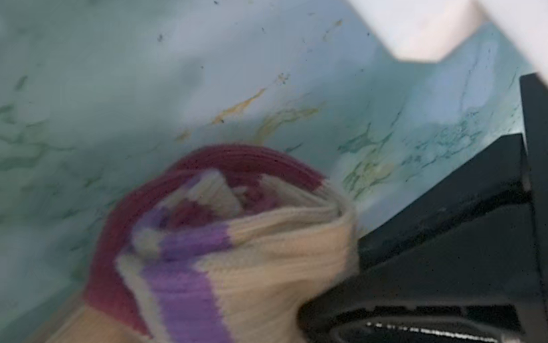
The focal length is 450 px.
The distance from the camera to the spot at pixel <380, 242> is 11.4cm.
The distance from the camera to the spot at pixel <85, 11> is 14.0cm.
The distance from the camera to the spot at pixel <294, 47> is 15.5cm.
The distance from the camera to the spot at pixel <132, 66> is 14.3cm.
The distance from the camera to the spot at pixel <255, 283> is 10.6cm.
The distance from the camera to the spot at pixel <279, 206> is 12.8cm.
